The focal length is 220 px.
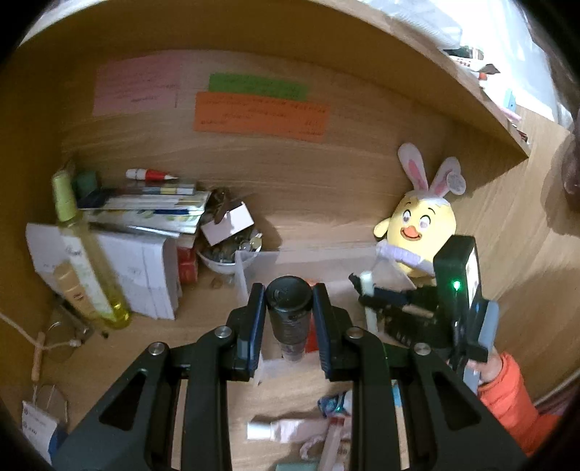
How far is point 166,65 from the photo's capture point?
20.7 centimetres

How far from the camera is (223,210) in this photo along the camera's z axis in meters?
0.29

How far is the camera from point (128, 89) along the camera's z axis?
0.677 feet

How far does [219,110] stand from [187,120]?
50 mm

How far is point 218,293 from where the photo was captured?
1.062ft

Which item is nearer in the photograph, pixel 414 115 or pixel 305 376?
pixel 305 376

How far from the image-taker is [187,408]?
0.04m

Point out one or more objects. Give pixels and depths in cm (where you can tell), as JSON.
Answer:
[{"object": "tall yellow-green bottle", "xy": [83, 261]}, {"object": "orange sleeve", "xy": [508, 384]}, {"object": "dark cylindrical bottle", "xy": [289, 312], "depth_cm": 10.5}, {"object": "clear plastic bin", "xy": [254, 267]}]

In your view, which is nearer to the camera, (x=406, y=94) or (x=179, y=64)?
(x=179, y=64)

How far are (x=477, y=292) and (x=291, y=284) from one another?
18.2cm

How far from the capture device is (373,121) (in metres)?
0.34

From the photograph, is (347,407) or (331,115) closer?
(347,407)

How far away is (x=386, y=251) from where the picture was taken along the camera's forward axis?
1.361 ft

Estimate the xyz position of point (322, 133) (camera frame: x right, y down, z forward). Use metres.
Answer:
(0.054, -0.168, 0.341)

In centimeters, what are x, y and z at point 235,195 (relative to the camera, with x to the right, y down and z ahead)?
(-9.2, -6.6, 36.4)

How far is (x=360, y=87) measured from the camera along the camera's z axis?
0.990 ft

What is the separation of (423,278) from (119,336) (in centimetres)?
58.7

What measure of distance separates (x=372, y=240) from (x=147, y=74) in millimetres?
570
